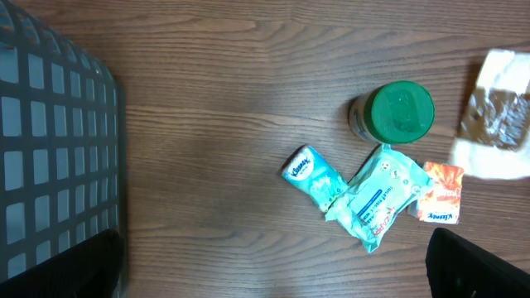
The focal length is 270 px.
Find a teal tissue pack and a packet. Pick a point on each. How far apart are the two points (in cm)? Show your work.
Teal tissue pack: at (308, 172), depth ~ 33.0 cm
Packet: at (391, 182), depth ~ 33.1 cm
Offset in the image plane ~ 10.3 cm
Depth offset = 33.1 - 33.0 = 0.1 cm
Total distance = sqrt(offset in the image plane**2 + depth offset**2) = sqrt(10.3**2 + 0.1**2) = 10.3 cm
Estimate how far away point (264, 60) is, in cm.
35.8
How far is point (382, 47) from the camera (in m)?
0.352
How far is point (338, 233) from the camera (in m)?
0.366
